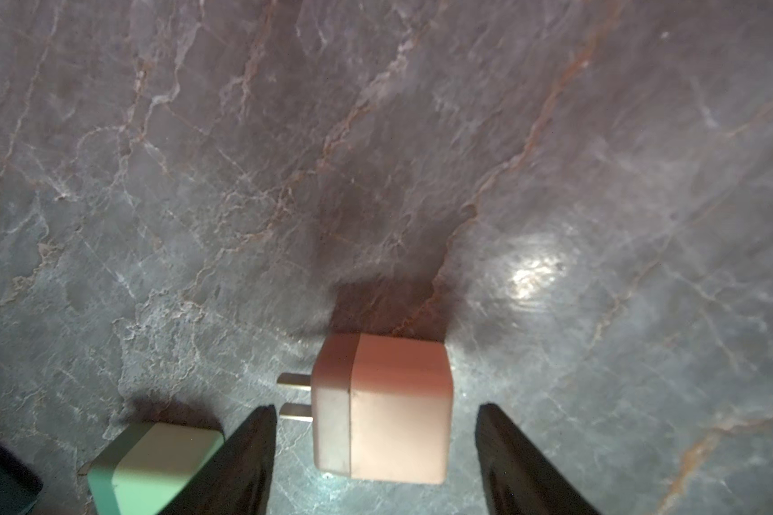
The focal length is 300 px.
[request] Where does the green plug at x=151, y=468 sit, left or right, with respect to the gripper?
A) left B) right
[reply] A
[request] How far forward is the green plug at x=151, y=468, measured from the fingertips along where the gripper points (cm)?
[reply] 1.0 centimetres
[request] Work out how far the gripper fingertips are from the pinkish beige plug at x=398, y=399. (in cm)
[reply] 1.1 centimetres
